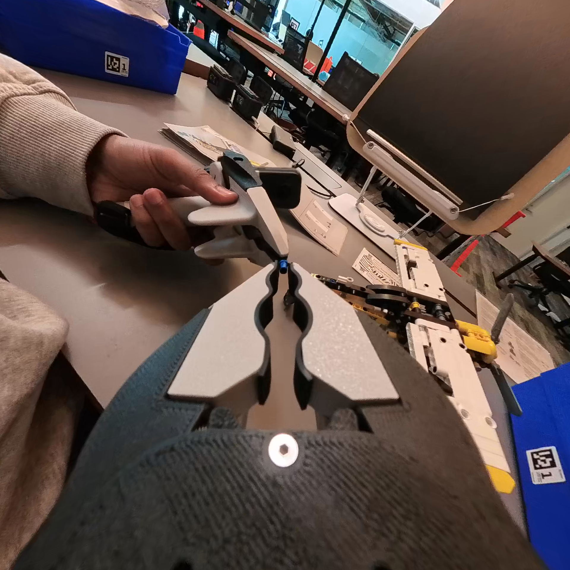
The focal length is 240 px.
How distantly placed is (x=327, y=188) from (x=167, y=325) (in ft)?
1.797

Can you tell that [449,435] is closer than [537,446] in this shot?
Yes

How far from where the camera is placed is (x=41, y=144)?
0.179 meters

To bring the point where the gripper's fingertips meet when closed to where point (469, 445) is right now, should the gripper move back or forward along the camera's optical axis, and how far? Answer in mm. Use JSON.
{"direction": "back", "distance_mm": 98}

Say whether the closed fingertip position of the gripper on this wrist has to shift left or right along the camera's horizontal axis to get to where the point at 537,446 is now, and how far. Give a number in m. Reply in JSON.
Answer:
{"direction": "right", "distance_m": 0.297}

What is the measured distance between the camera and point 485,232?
16.54 inches

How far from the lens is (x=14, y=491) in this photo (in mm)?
121

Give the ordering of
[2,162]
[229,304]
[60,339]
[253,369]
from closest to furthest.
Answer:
[253,369]
[229,304]
[60,339]
[2,162]

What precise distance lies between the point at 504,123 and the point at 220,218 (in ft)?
1.681

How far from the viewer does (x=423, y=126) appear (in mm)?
424

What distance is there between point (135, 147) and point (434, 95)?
1.617 ft

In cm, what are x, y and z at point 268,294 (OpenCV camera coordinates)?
(-0.7, 0.4, 10.4)

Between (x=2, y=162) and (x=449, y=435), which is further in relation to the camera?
(x=2, y=162)

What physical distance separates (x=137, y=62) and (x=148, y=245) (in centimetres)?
45.6

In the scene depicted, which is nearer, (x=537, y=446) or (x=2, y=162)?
(x=2, y=162)

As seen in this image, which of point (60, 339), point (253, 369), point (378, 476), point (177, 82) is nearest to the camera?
point (378, 476)

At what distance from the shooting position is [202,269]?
10.21 inches

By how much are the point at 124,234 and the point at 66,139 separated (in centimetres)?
7.7

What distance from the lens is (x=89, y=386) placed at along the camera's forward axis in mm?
154

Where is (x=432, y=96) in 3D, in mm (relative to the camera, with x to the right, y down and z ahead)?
(258, -329, 417)

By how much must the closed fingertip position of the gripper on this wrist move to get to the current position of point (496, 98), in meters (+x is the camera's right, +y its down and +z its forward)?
(0.348, -0.293, 0.241)

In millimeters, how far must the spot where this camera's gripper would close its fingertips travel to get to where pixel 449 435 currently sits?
115

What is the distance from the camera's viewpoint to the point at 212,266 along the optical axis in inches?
10.54

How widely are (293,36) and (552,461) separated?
4595mm

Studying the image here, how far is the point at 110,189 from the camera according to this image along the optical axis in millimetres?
209

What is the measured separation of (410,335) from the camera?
0.211 m

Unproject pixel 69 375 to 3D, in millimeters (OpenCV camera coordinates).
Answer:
(-142, 60, 158)
